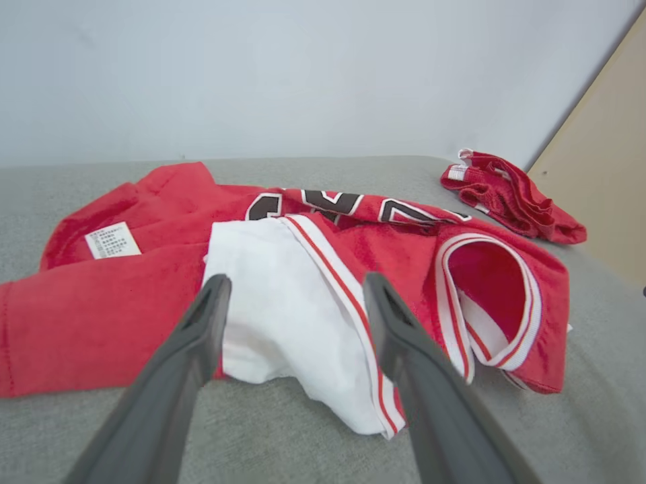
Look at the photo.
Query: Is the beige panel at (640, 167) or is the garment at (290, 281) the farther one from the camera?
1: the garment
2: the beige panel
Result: 2: the beige panel
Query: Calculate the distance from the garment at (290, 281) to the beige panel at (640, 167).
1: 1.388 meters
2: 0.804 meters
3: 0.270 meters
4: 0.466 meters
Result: 1: 1.388 meters
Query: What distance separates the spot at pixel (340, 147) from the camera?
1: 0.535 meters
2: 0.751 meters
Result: 2: 0.751 meters
